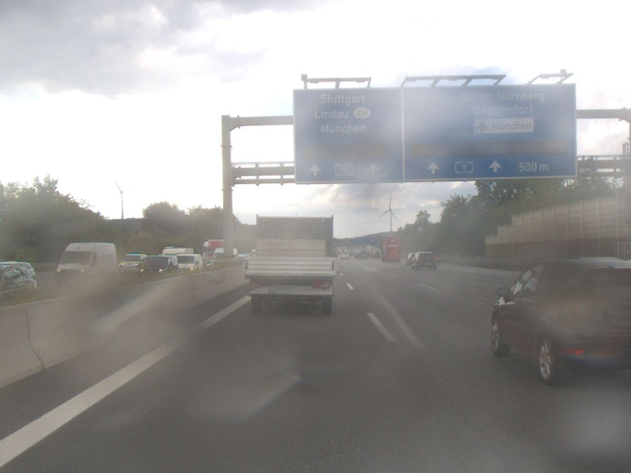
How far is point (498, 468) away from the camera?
5354mm

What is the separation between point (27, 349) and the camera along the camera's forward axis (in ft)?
30.7

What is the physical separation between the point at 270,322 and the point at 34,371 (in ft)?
24.7

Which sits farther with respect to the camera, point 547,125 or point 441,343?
point 547,125

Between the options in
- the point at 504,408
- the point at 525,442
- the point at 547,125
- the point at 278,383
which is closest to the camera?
the point at 525,442

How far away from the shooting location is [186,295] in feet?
66.8

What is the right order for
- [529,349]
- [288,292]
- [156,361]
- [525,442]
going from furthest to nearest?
1. [288,292]
2. [156,361]
3. [529,349]
4. [525,442]

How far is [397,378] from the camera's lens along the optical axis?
30.1 feet

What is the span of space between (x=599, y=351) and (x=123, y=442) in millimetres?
4342

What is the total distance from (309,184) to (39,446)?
1571 inches

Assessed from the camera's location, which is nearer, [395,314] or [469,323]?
[469,323]

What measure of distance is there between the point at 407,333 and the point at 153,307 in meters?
5.57

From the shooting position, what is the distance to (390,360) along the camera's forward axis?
35.2 feet

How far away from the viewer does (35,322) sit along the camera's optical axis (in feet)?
32.1

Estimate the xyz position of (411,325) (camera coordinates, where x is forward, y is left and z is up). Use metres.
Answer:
(15.98, -2.06, -1.80)

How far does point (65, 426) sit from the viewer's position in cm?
659

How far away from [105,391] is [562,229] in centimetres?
6529

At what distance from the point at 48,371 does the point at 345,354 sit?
14.3 ft

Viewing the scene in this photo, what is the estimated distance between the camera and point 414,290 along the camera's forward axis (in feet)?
98.8

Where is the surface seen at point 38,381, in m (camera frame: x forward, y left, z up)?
(8.94, 3.27, -1.63)

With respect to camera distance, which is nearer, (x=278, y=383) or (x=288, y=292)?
(x=278, y=383)

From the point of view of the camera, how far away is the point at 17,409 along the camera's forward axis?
23.7 ft

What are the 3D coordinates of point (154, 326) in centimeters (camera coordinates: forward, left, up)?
(1567, 333, -178)
